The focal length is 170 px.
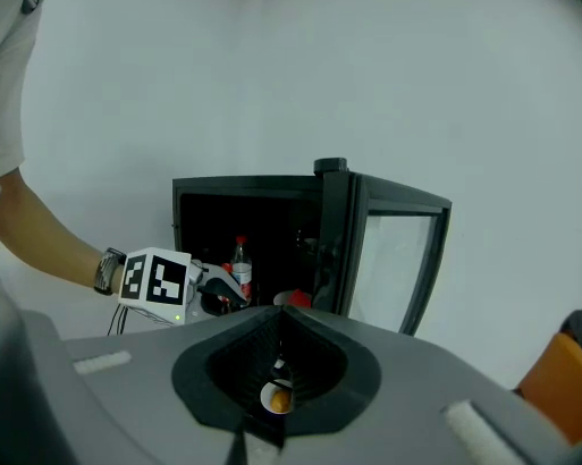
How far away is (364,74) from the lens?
483 millimetres

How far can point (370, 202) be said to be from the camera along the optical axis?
0.159 metres

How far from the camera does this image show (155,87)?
1.336 feet

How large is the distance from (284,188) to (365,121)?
21.25 inches

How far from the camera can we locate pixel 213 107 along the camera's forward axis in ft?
2.096

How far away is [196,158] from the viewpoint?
0.632 metres

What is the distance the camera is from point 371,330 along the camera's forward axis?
79mm

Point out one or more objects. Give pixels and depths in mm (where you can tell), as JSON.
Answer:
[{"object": "red-capped bottle", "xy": [242, 261], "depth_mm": 466}, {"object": "open door", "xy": [404, 269]}]

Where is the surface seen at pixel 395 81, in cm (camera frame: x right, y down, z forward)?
(39.0, -55.0, 44.4)

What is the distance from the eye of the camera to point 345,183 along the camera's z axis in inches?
5.70

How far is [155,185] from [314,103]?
69.2 centimetres

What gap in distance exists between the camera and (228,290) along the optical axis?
11.42 inches

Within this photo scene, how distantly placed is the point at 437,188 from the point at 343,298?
1.919 feet

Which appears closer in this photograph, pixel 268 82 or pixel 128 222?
pixel 128 222

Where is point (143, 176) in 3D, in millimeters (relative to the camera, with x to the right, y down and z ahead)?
(-518, -194, 469)

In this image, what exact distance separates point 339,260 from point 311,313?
0.228 feet

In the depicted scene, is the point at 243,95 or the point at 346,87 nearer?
the point at 346,87

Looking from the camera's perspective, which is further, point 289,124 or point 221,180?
point 289,124
